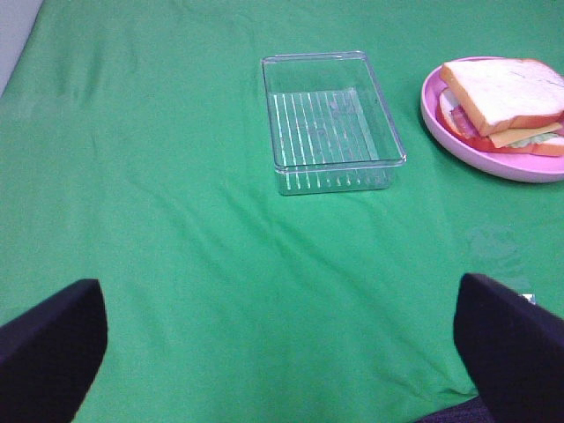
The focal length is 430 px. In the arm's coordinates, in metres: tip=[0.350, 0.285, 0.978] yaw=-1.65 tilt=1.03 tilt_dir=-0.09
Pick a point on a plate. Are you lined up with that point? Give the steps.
Plate: at (525, 167)
Spot straight below the gripper: below the image
Gap right in the image ≈ 0.263 m
Gap up in the image ≈ 0.252 m
Image right, in the arm's axes = (cos(yaw), sin(yaw)) = (cos(-1.65), sin(-1.65)) = (-0.079, -0.997)
Image up, in the arm's axes = (-sin(yaw), cos(yaw)) = (0.997, -0.079)
Move = gap right * image right + gap up * image up = 0.263 * (-0.079, -0.997) + 0.252 * (0.997, -0.079) = (0.230, -0.282) m
New position = tip + move = (0.350, 0.285) + (0.230, -0.282) = (0.580, 0.003) m
Length of the move = sqrt(0.230^2 + (-0.282)^2) = 0.364 m
Lined up (within 0.02 m)? 0.364 >= 0.02, so no
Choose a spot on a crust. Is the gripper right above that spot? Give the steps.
Crust: at (520, 121)
Spot straight below the gripper: below the image
Gap right in the image ≈ 0.267 m
Gap up in the image ≈ 0.302 m
Image right, in the arm's axes = (cos(yaw), sin(yaw)) = (cos(-1.65), sin(-1.65)) = (-0.079, -0.997)
Image up, in the arm's axes = (-sin(yaw), cos(yaw)) = (0.997, -0.079)
Move = gap right * image right + gap up * image up = 0.267 * (-0.079, -0.997) + 0.302 * (0.997, -0.079) = (0.280, -0.290) m
New position = tip + move = (0.350, 0.285) + (0.280, -0.290) = (0.630, -0.005) m
Length of the move = sqrt(0.280^2 + (-0.290)^2) = 0.403 m
Lined up (within 0.02 m)? 0.403 >= 0.02, so no
